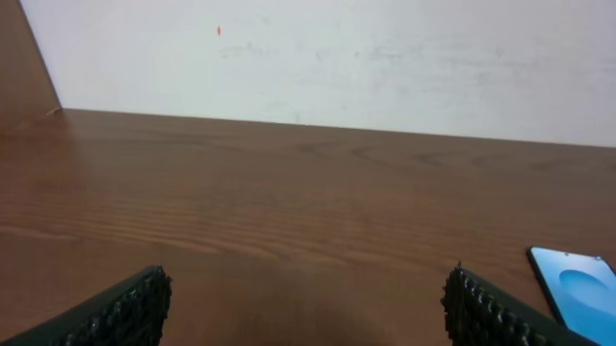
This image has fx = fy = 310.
Give me the depth of the surface at (332,57). Use millimetres. Use a full sentence.
The estimated depth of the surface at (332,57) from the camera is 552 mm.
Depth reading at the surface at (541,298)? Use millimetres. Use a full sentence.
From the viewpoint of this photo, the surface at (541,298) is 293 mm away.
Which of these is closer to the viewer: the surface at (175,281) or the surface at (555,243)? Use a full sentence.
Looking at the surface at (175,281) and the surface at (555,243), what sits nearer the lens is the surface at (175,281).
Please report the distance between the lens and the surface at (370,311). Use millimetres. Use a full sentence.
The photo places the surface at (370,311) at a depth of 275 mm.
What's the depth to the surface at (356,150)? Use millimetres. Use a full sentence.
In this image, the depth of the surface at (356,150) is roughly 536 mm.
So how far away from us is the surface at (586,162) in this picture? Use millimetres. Use a full sentence.
The surface at (586,162) lies at roughly 535 mm from the camera.
What's the spatial distance between the surface at (555,243) and the surface at (586,162)? Use millimetres. Use a full sentence.
A string stretched from the surface at (555,243) to the surface at (586,162) would measure 279 mm.
